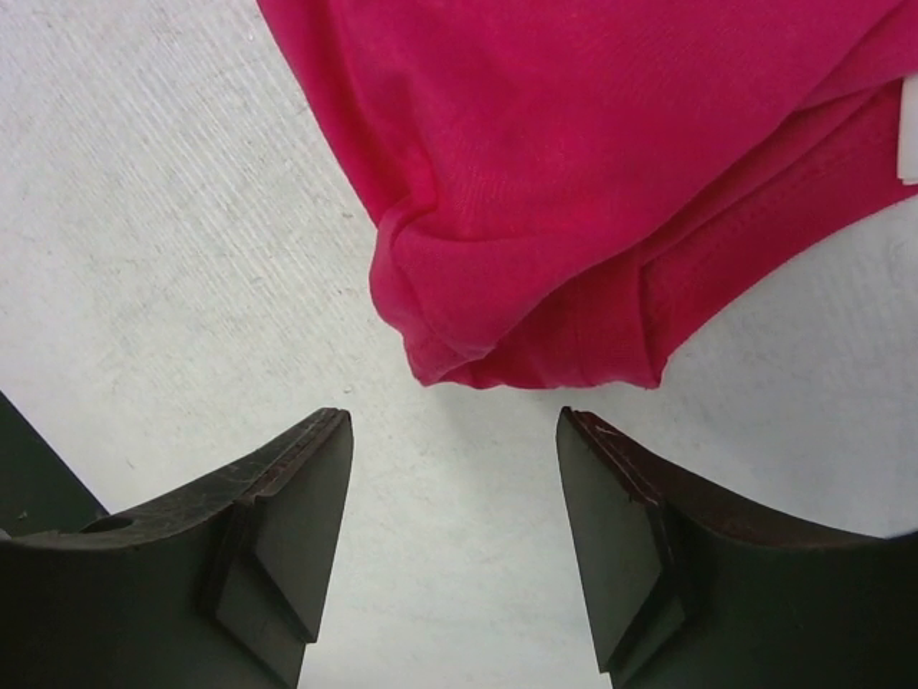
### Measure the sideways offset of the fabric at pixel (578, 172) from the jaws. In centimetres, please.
Something like 3.1 cm to the right.

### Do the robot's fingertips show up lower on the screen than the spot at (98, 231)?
Yes.

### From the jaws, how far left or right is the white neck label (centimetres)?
I'd say 10.4 cm to the right.

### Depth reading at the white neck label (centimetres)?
The camera is 12.4 cm from the white neck label.

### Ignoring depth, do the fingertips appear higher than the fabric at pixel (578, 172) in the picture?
No.

